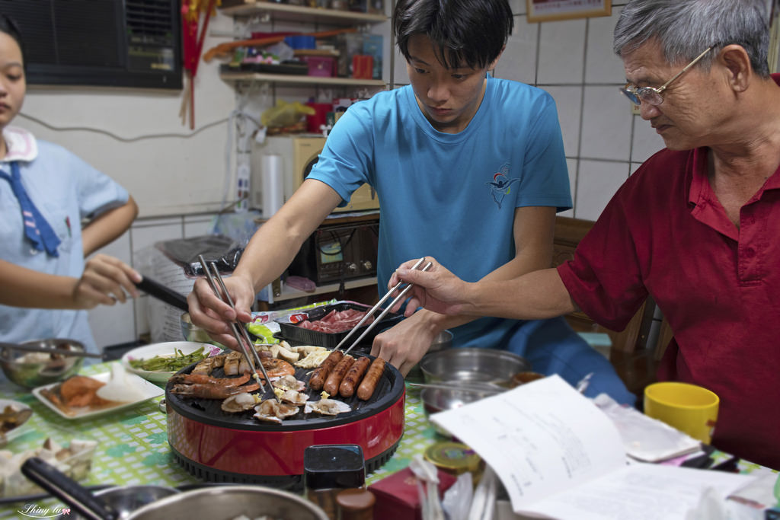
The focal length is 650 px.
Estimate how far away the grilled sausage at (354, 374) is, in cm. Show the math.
Edge pixels: (364, 356), (343, 397)
True span ≈ 7.4 cm
Apparent span = √((364 − 343)² + (397 − 356)²) = 46 px
Distance from the camera = focal length × true span / apparent span = 650 × 7.4 / 46 = 104.6 cm
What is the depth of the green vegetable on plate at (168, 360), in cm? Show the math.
Edge pixels: (129, 365), (204, 348)
True span ≈ 11.6 cm
Apparent span = √((204 − 129)² + (365 − 348)²) = 77 px
Distance from the camera = focal length × true span / apparent span = 650 × 11.6 / 77 = 97.9 cm
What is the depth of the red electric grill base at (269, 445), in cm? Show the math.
Edge pixels: (167, 439), (404, 422)
True span ≈ 32.9 cm
Apparent span = √((404 − 167)² + (439 − 422)²) = 238 px
Distance from the camera = focal length × true span / apparent span = 650 × 32.9 / 238 = 89.9 cm
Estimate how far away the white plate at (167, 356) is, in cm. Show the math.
Edge pixels: (121, 360), (221, 350)
True span ≈ 14.3 cm
Apparent span = √((221 − 121)² + (360 − 350)²) = 100 px
Distance from the camera = focal length × true span / apparent span = 650 × 14.3 / 100 = 93.0 cm
